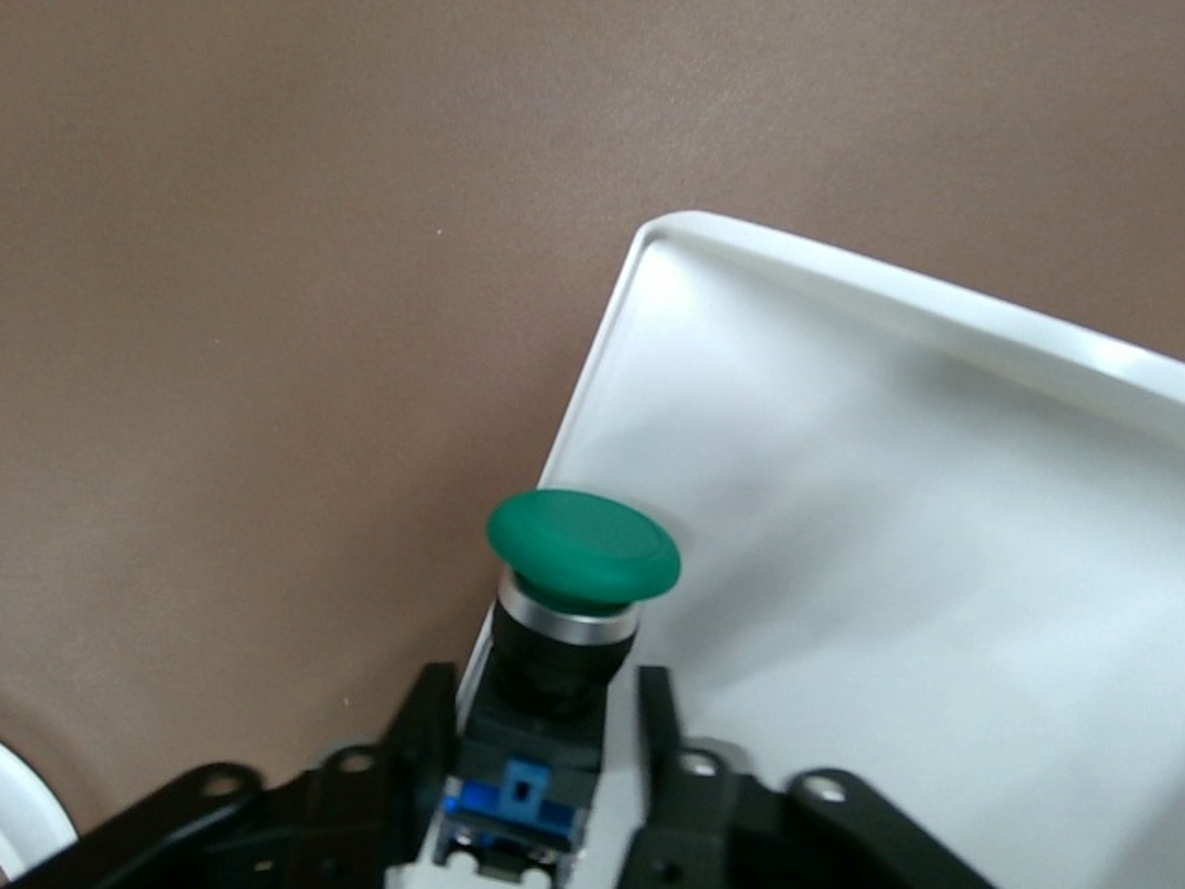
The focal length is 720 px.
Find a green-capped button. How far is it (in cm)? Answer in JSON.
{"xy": [586, 554], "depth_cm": 13.9}
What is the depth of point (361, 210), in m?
0.232
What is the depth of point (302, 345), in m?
0.244
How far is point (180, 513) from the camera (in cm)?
26.3
